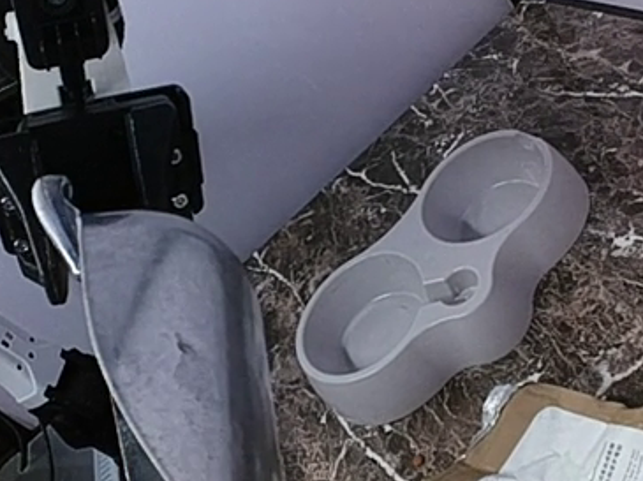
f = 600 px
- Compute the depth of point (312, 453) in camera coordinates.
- I'd estimate 20.1 in.
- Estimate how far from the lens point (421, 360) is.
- Point (421, 360) sits about 18.1 in away.
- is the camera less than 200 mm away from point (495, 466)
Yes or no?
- no
